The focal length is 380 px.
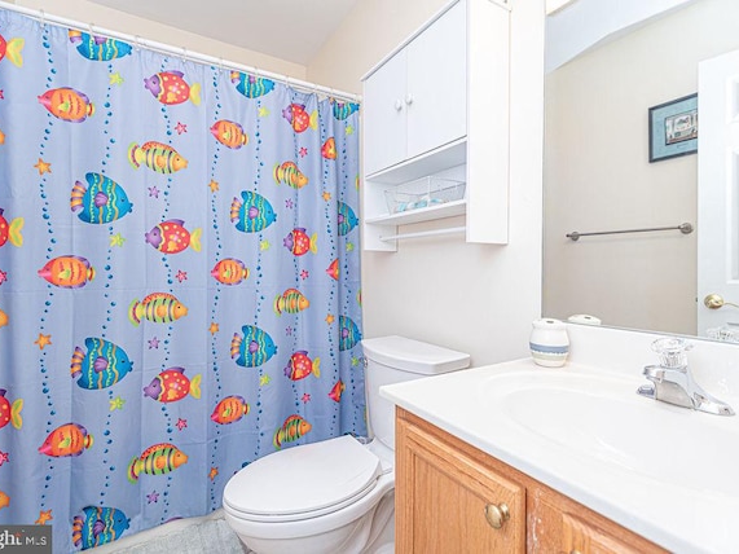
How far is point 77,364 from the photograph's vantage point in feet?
4.64

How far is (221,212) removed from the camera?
1.64m

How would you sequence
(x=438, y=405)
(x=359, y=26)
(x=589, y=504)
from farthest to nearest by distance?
(x=359, y=26)
(x=438, y=405)
(x=589, y=504)

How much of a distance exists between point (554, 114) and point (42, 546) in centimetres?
225

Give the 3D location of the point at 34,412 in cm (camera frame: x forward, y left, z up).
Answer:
(135, 118, -48)

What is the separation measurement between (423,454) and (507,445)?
0.23 m

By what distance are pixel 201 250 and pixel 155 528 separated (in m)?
1.16

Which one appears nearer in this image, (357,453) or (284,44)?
(357,453)

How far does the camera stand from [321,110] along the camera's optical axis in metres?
1.88

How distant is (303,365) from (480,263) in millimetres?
1004

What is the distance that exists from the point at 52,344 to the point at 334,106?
1567 millimetres

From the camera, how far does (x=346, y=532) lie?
115 cm

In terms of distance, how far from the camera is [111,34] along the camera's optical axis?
1440 millimetres

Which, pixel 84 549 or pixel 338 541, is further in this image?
pixel 84 549

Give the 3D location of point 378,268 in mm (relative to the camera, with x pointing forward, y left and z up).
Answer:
(1880, -47, 42)

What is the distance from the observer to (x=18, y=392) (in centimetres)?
133

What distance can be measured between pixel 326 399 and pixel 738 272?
1.61 meters

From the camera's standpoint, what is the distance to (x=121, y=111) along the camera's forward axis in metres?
1.47

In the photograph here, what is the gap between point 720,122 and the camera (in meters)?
0.78

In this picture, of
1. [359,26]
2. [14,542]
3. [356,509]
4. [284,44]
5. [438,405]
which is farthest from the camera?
[284,44]

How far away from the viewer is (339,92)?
1916 millimetres

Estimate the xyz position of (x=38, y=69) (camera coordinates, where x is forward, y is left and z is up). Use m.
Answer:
(1.34, 1.16, 0.73)

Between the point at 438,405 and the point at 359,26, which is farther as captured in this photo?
the point at 359,26
